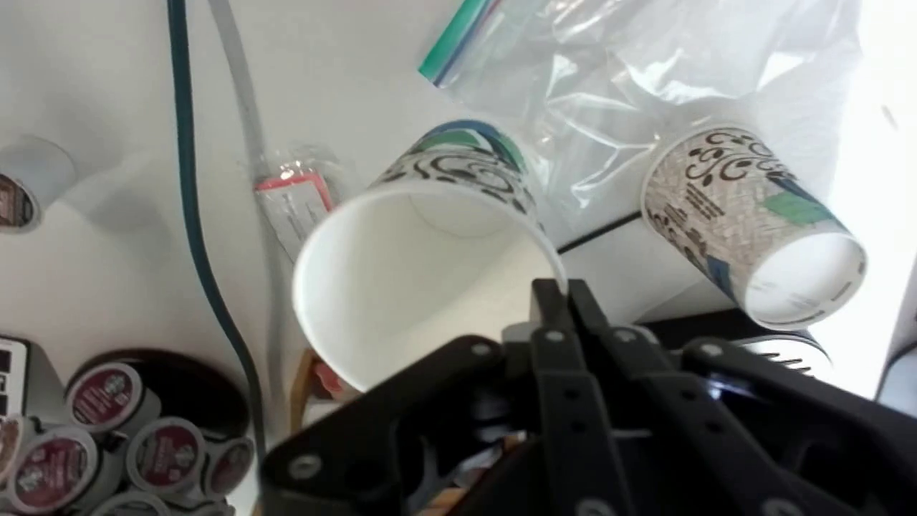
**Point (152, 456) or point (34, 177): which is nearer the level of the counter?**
point (34, 177)

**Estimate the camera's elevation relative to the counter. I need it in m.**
0.316 meters

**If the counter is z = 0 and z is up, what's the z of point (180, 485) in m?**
0.092 meters

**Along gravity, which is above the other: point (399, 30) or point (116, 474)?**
point (116, 474)

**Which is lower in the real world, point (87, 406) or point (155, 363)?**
point (155, 363)

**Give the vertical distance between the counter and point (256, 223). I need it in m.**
0.000 meters

